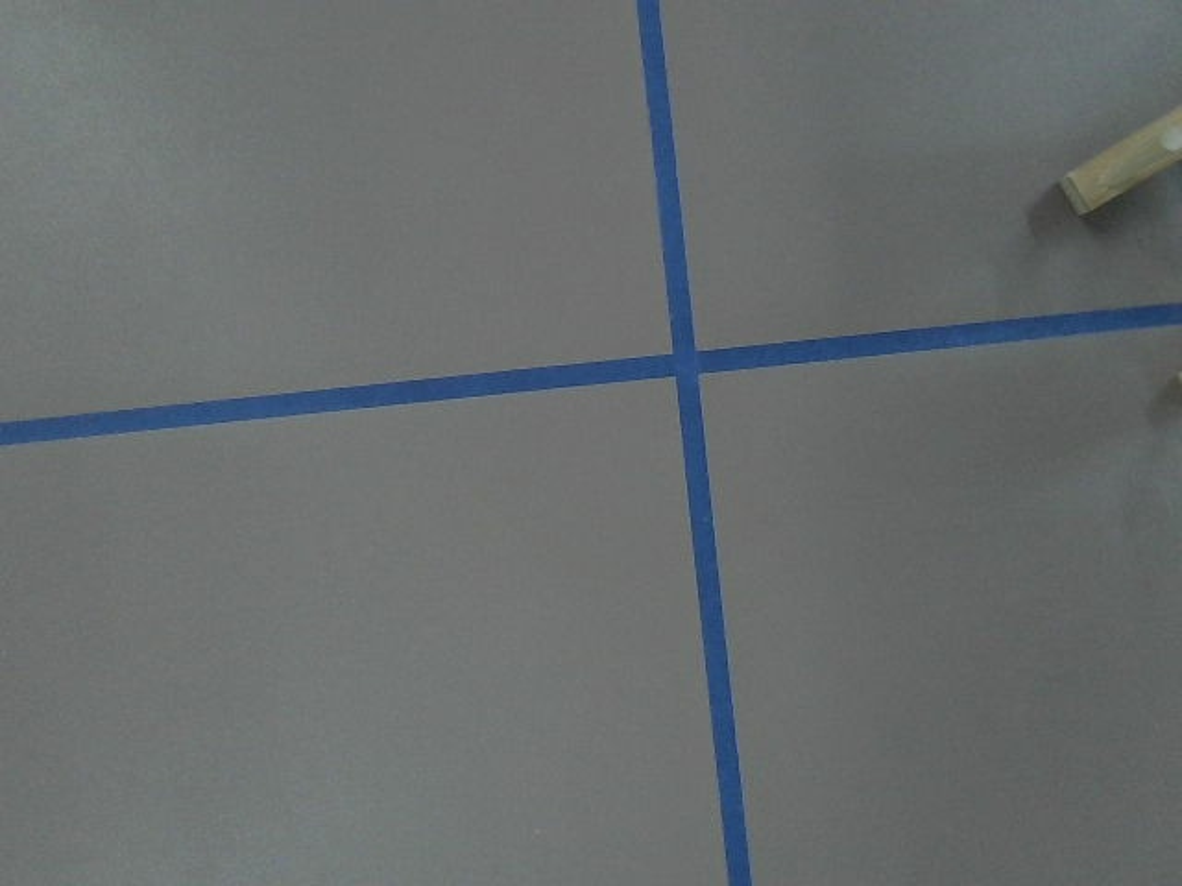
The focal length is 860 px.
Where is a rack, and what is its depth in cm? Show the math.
Pixel: (1123, 165)
Endpoints: (1118, 143), (1140, 181)
Span in pixels = √((1140 − 1118)² + (181 − 143)²) = 44 px
Physical span ≈ 1.8 cm
Distance = focal length × physical span ÷ span in pixels = 860 × 1.8 ÷ 44 = 35.2 cm
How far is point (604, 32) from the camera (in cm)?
38.2
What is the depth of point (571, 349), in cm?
37.9
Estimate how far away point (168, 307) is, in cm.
38.0
